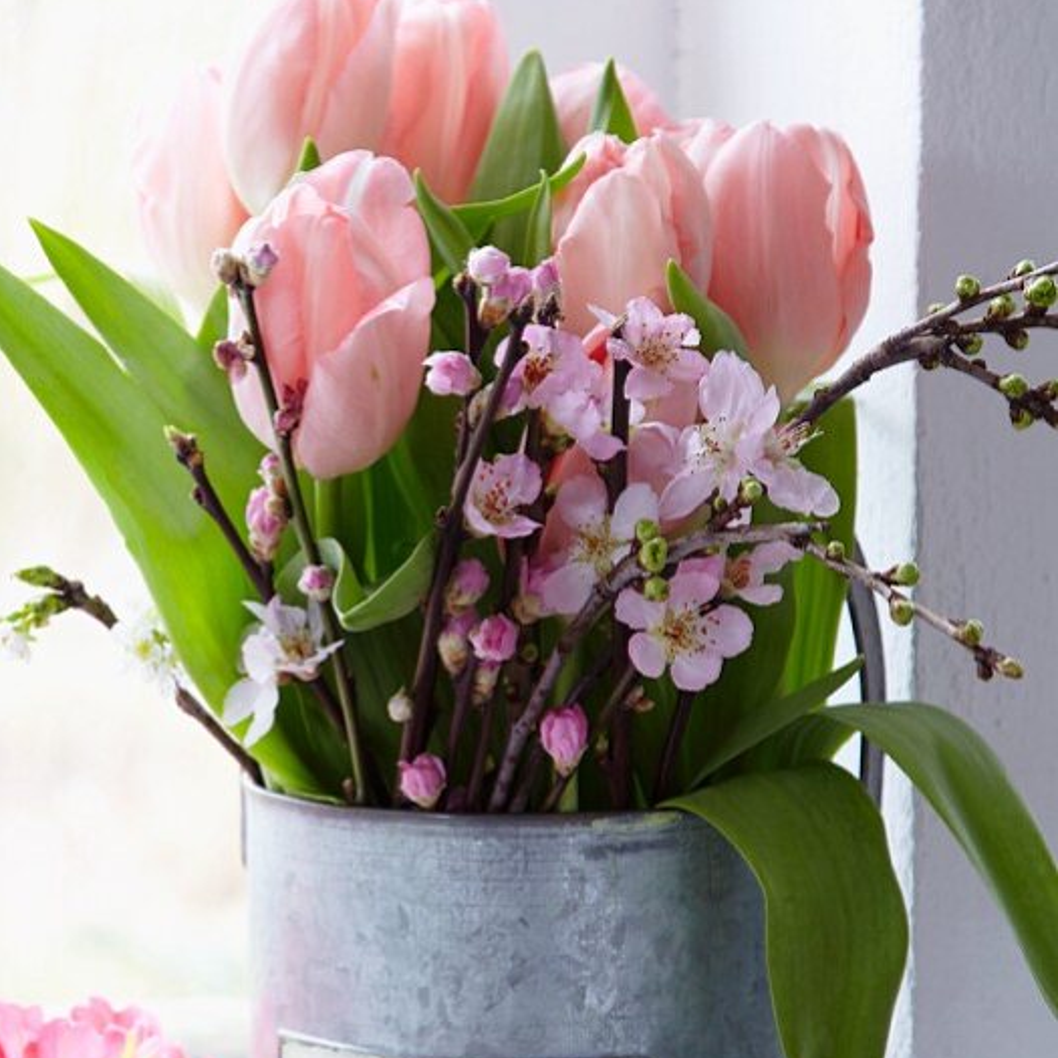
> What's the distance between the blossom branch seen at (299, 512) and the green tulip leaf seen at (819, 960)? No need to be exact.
approx. 0.18 meters
